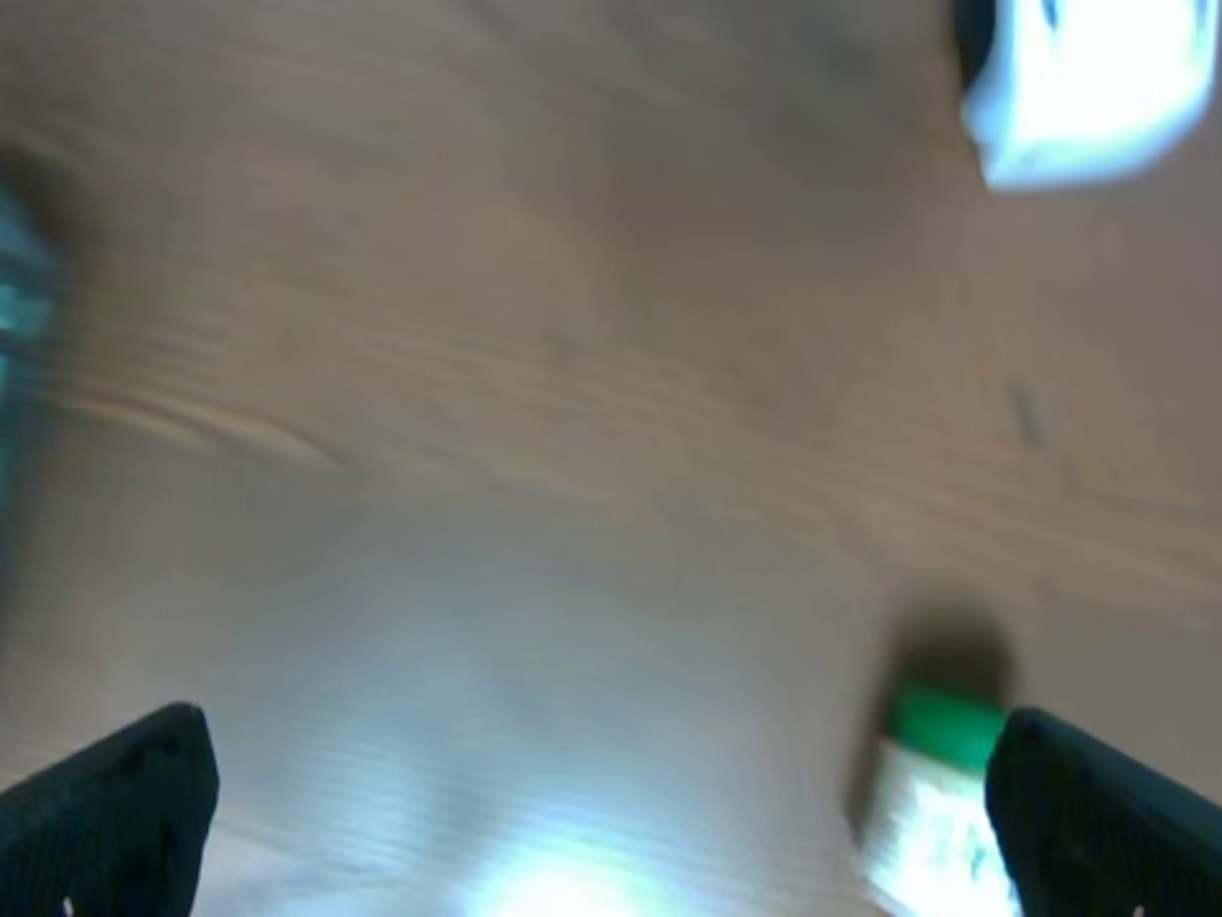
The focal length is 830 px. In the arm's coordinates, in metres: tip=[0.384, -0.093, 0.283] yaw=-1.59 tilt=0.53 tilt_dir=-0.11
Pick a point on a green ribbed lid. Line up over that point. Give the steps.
Green ribbed lid: pixel (948, 727)
Where the gripper would land: (557, 578)
Error right in the image: about 0.160 m
Error up in the image: about -0.057 m
Image right, in the arm's axes = (cos(yaw), sin(yaw)) = (cos(-1.59), sin(-1.59)) = (-0.019, -1.000)
Image up, in the arm's axes = (-sin(yaw), cos(yaw)) = (1.000, -0.019)
Move = error right * image right + error up * image up = 0.160 * (-0.019, -1.000) + (-0.057) * (1.000, -0.019) = (-0.060, -0.159) m
Target = tip + move = (0.384, -0.093) + (-0.060, -0.159) = (0.324, -0.252) m
Distance to move = sqrt((-0.060)^2 + (-0.159)^2) = 0.170 m
Lined up before the move (within 0.02 m)? 0.170 >= 0.02, so no
